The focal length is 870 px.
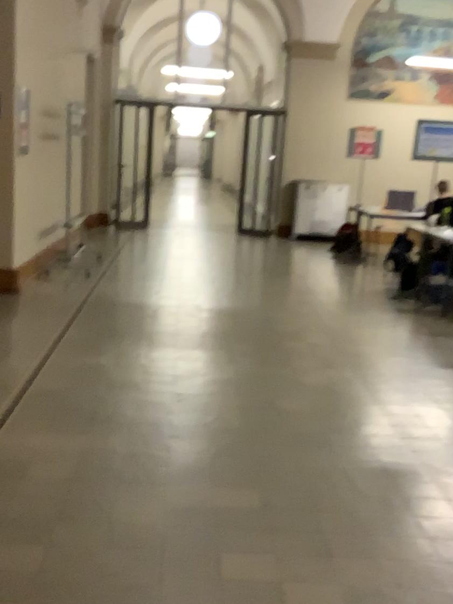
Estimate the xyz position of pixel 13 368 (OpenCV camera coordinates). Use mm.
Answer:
(-1228, 383, 4969)

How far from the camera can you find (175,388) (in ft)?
15.9

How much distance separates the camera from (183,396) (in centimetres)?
473

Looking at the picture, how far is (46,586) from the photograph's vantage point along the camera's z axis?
8.70 feet

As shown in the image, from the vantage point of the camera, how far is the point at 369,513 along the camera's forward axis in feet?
11.1

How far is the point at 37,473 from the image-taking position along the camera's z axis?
354 centimetres

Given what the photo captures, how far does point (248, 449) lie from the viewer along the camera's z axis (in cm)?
402

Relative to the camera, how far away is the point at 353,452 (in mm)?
4072

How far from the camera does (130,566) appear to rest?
2.82 metres

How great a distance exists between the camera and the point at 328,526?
3.25 m
